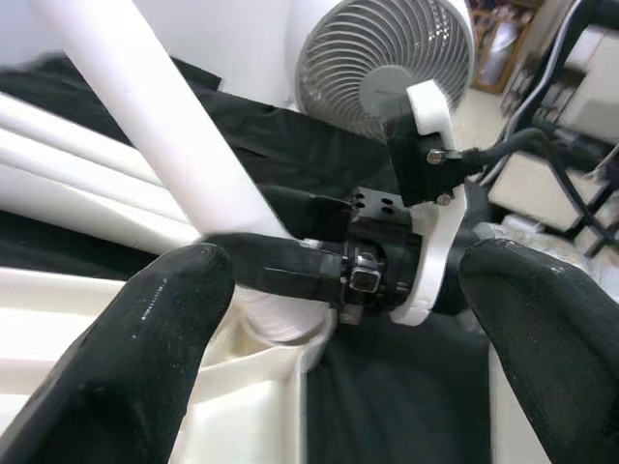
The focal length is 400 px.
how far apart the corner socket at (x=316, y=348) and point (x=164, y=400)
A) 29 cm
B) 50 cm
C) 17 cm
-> C
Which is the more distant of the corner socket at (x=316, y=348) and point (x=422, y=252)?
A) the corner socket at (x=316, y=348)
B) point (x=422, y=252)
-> A
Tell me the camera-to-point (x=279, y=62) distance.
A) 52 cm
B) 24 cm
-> A
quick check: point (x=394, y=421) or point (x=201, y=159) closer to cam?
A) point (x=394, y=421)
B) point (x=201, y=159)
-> B
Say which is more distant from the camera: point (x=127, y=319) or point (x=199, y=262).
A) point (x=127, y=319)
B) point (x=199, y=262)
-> B
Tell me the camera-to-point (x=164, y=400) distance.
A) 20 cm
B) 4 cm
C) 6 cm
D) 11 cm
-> C
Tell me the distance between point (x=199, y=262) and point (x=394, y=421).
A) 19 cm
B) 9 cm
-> A
